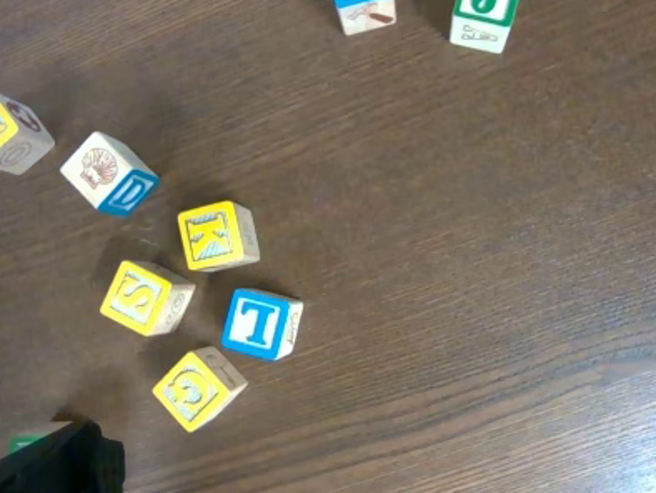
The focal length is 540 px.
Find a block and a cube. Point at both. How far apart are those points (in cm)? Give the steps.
Block: at (2, 134), depth ≈ 29.1 cm
Cube: at (202, 383), depth ≈ 27.2 cm
Offset across the image ≈ 17.4 cm
Depth offset = 29.1 - 27.2 = 1.9 cm
Straight-line distance = sqrt(offset across the image^2 + depth offset^2) = sqrt(17.4^2 + 1.9^2) = 17.5 cm
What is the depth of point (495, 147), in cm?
29.7
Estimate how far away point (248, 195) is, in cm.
30.8
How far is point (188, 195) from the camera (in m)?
0.311
